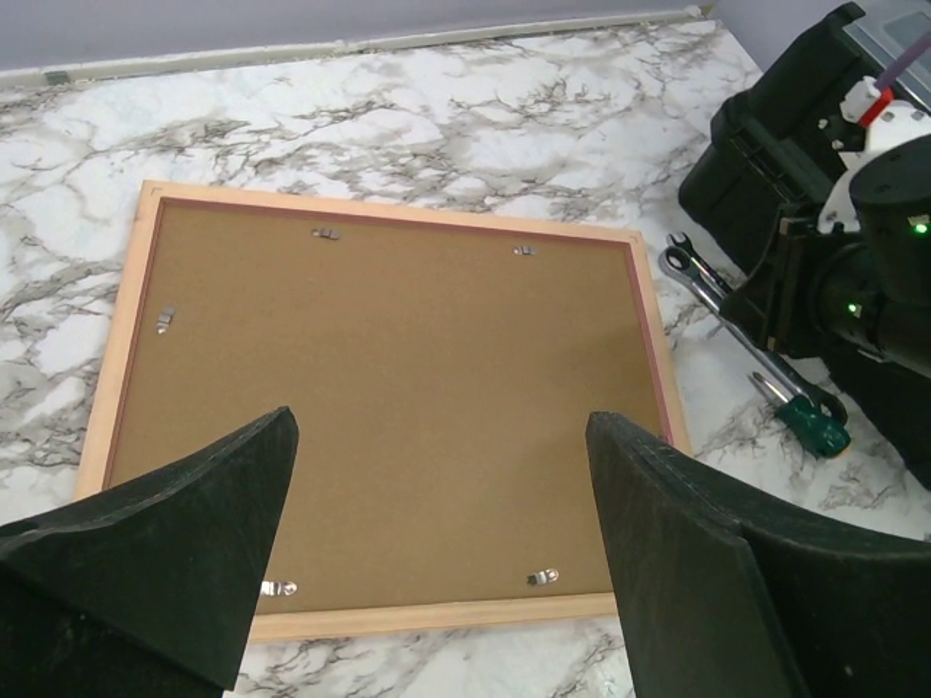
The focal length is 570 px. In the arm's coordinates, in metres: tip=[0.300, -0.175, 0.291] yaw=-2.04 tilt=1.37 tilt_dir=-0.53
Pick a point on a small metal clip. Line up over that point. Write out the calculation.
Small metal clip: at (541, 578)
Going straight down, the gripper lands at: (361, 566)
Offset right in the image ≈ 0.126 m
Offset up in the image ≈ -0.003 m
Image right, in the arm's axes = (cos(yaw), sin(yaw)) = (cos(-2.04), sin(-2.04)) = (-0.452, -0.892)
Image up, in the arm's axes = (-sin(yaw), cos(yaw)) = (0.892, -0.452)
Move = offset right × image right + offset up × image up = 0.126 × (-0.452, -0.892) + (-0.003) × (0.892, -0.452) = (-0.060, -0.111) m
New position = tip + move = (0.300, -0.175) + (-0.060, -0.111) = (0.240, -0.286) m
Length of the move = √((-0.060)² + (-0.111)²) = 0.126 m
Lined up already (within 0.02 m)? 0.126 ≥ 0.02, so no
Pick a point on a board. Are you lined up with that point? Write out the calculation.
Board: at (441, 348)
Going straight down, the gripper lands at: (361, 566)
Offset right in the image ≈ 0.049 m
Offset up in the image ≈ 0.166 m
Image right, in the arm's axes = (cos(yaw), sin(yaw)) = (cos(-2.04), sin(-2.04)) = (-0.452, -0.892)
Image up, in the arm's axes = (-sin(yaw), cos(yaw)) = (0.892, -0.452)
Move = offset right × image right + offset up × image up = 0.049 × (-0.452, -0.892) + 0.166 × (0.892, -0.452) = (0.126, -0.119) m
New position = tip + move = (0.300, -0.175) + (0.126, -0.119) = (0.426, -0.294) m
Length of the move = √(0.126² + (-0.119)²) = 0.173 m
Lined up (within 0.02 m)? 0.173 ≥ 0.02, so no
